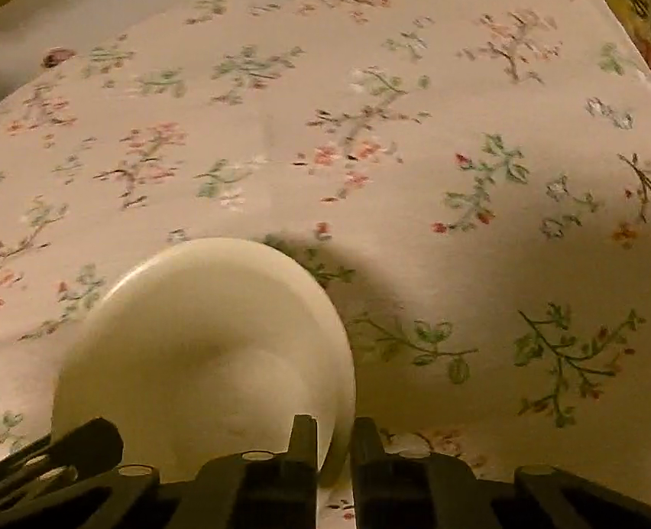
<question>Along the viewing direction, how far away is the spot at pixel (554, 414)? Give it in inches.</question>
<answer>7.1 inches.</answer>
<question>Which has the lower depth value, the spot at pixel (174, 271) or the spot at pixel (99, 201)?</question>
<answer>The spot at pixel (174, 271).</answer>
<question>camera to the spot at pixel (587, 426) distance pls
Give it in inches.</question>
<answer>6.8 inches.</answer>
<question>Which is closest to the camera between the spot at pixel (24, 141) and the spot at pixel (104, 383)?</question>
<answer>The spot at pixel (104, 383).</answer>
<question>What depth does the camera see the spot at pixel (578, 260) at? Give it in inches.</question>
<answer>7.9 inches.</answer>
